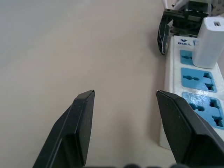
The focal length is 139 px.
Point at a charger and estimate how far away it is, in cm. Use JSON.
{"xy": [210, 42], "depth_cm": 14.6}
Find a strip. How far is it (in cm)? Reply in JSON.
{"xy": [178, 79], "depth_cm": 15.9}
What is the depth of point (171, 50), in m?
0.200
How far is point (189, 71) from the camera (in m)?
0.166
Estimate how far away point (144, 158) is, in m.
0.123
